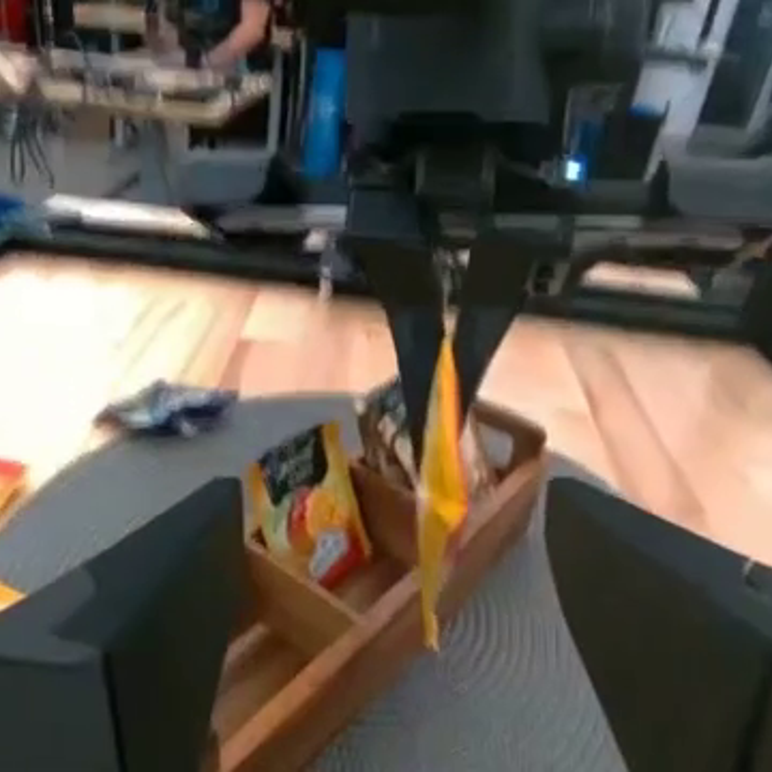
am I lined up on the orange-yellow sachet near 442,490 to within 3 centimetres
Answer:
No
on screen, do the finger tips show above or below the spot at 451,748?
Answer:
Above
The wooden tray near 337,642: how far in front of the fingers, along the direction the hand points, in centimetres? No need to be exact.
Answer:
11 centimetres
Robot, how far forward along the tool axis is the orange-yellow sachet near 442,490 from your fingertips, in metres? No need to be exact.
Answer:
0.10 metres
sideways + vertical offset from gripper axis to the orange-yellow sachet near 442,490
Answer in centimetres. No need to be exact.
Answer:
2 centimetres to the right, 5 centimetres down
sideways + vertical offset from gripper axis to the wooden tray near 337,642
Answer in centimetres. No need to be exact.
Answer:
1 centimetre to the left, 12 centimetres down
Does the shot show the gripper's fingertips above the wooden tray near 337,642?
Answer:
Yes
